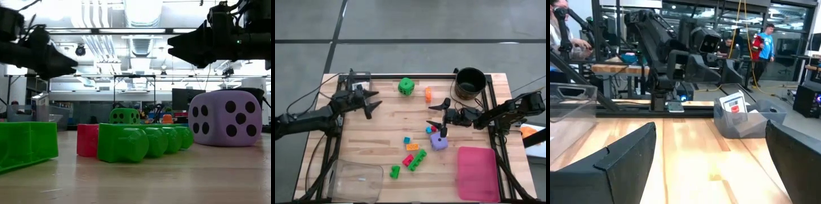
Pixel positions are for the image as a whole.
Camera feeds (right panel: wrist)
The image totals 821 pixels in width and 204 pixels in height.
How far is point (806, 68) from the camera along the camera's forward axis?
11.965 ft

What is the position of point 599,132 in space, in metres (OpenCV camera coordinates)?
(-0.232, 0.082, 0.511)

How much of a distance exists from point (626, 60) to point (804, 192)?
179.1 cm

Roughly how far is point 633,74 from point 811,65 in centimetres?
342.0

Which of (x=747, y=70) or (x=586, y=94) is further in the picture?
(x=747, y=70)

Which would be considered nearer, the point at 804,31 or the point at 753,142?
the point at 753,142

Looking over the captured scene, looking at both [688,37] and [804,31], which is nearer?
[688,37]

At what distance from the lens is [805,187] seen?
72 mm

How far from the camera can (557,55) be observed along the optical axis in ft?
1.785

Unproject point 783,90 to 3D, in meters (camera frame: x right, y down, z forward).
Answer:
(2.403, -0.282, 4.315)

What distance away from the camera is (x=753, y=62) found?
4318 mm

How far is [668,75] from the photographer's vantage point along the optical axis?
1.234 ft

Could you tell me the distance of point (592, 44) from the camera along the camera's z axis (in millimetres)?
1714

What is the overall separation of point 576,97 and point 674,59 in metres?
0.367

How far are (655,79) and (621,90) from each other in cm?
223.4

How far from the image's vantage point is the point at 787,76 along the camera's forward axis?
16.578ft

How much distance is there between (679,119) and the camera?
622mm
